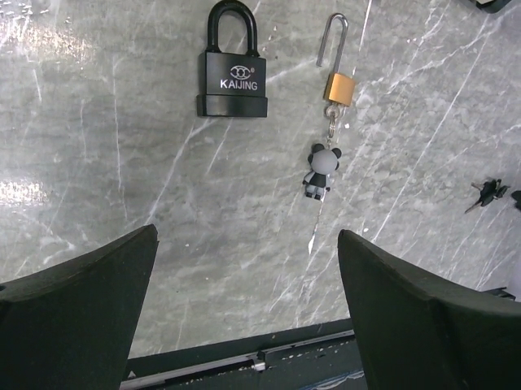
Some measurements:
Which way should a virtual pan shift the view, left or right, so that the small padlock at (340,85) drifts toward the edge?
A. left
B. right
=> A
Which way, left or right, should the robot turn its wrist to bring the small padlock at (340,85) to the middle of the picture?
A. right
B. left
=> A
